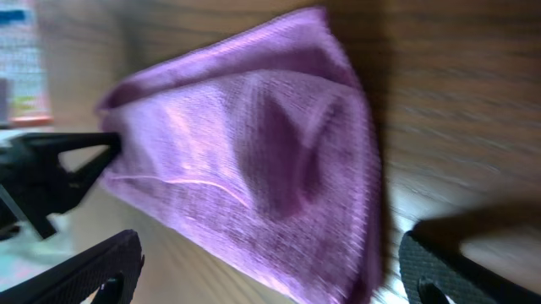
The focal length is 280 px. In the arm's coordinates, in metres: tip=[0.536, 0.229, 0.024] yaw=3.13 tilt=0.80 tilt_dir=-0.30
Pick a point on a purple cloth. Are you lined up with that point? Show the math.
Purple cloth: at (247, 165)
Going straight down, the gripper lands at: (313, 225)
Offset right in the image ≈ -0.022 m
Offset up in the image ≈ 0.025 m
Image right, in the arm's axes = (cos(yaw), sin(yaw)) = (cos(3.13), sin(3.13)) = (-1.000, 0.012)
Image up, in the arm's axes = (-sin(yaw), cos(yaw)) = (-0.012, -1.000)
Move = offset right * image right + offset up * image up = -0.022 * (-1.000, 0.012) + 0.025 * (-0.012, -1.000) = (0.022, -0.025) m
Goal = tip + move = (0.536, 0.229) + (0.022, -0.025) = (0.558, 0.204) m
Distance to move = sqrt(0.022^2 + (-0.025)^2) = 0.033 m
Lined up (within 0.02 m)? 0.033 >= 0.02, so no
